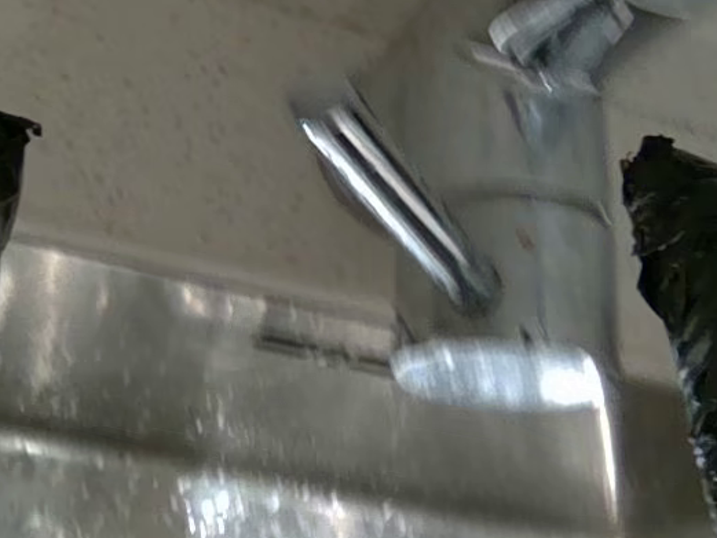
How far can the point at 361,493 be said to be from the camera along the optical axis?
1.422 ft

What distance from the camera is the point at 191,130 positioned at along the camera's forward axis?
0.787 ft

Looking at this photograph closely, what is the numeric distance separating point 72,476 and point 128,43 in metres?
0.22

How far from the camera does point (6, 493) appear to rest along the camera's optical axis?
37.3cm

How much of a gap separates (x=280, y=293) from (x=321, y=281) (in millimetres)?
12

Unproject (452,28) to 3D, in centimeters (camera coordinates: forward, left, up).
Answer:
(19.5, -1.9, 5.2)

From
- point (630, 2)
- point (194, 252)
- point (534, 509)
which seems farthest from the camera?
point (534, 509)

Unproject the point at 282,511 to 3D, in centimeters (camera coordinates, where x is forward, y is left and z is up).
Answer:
(42.0, 3.6, -11.1)

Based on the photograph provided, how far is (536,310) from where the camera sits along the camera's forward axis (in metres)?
0.17

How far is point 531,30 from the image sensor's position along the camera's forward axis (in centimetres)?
18.1

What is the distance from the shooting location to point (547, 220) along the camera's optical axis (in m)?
0.18

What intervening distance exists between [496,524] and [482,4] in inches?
12.64

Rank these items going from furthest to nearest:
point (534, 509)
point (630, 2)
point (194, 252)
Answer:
point (534, 509), point (194, 252), point (630, 2)

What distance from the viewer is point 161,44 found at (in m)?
0.24

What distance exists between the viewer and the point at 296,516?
42.2cm

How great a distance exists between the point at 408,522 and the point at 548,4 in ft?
1.03

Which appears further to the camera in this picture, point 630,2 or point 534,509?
point 534,509

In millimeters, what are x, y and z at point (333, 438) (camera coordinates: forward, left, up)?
(418, 13, -77)

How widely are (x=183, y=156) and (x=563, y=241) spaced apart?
4.21 inches

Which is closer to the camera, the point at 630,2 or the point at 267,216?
the point at 630,2

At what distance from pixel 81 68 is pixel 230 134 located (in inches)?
1.72

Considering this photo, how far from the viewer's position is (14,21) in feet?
0.74

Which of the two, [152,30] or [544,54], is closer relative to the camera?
[544,54]
